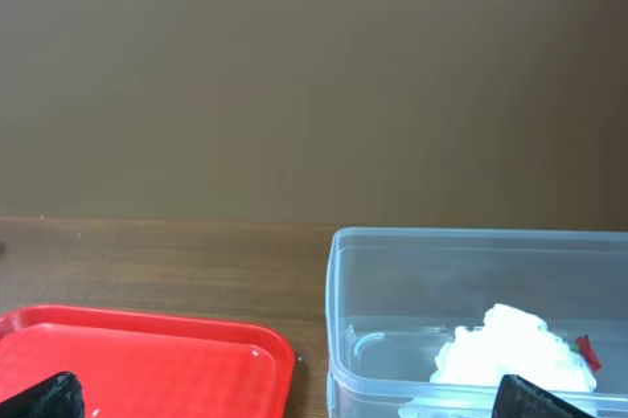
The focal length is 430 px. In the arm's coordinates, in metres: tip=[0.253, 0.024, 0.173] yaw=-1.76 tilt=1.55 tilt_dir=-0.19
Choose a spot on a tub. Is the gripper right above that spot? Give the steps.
Tub: pixel (504, 265)
Going straight down, the gripper lands: below the image
Offset right in the image ≈ 0.180 m
Offset up in the image ≈ 0.251 m
Image right, in the arm's axes = (cos(yaw), sin(yaw)) = (cos(-1.76), sin(-1.76)) = (-0.188, -0.982)
Image up, in the arm's axes = (-sin(yaw), cos(yaw)) = (0.982, -0.188)
Move = offset right × image right + offset up × image up = 0.180 × (-0.188, -0.982) + 0.251 × (0.982, -0.188) = (0.213, -0.224) m
Goal = tip + move = (0.253, 0.024) + (0.213, -0.224) = (0.466, -0.200) m
Length of the move = √(0.213² + (-0.224)²) = 0.309 m
Lined up (within 0.02 m)? 0.309 ≥ 0.02, so no
